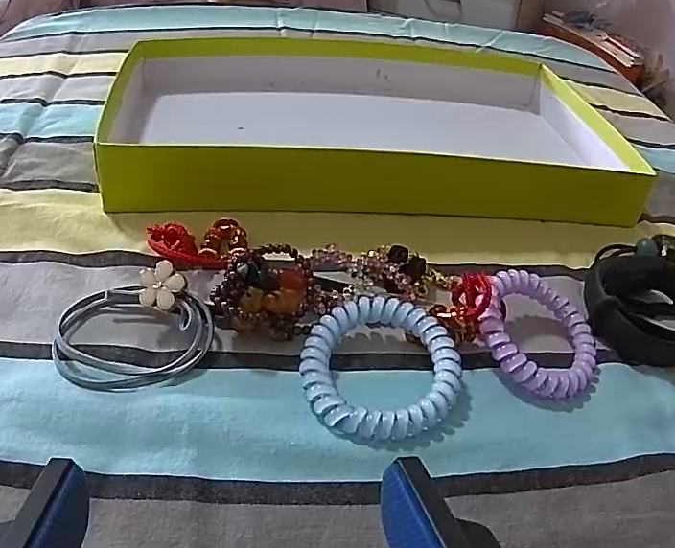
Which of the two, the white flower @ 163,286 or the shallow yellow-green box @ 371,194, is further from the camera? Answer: The shallow yellow-green box.
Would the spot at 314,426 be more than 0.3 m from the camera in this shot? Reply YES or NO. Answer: NO.
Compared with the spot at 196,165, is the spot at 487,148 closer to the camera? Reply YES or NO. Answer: NO.
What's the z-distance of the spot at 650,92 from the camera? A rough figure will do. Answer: Approx. 1.49 m.
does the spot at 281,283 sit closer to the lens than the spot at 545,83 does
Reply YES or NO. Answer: YES.
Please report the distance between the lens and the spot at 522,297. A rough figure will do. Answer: Approx. 0.24 m.
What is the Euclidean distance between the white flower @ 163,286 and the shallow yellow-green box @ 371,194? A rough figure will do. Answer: Approx. 0.11 m.
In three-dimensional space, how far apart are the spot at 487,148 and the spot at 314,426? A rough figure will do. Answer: Approx. 0.22 m.
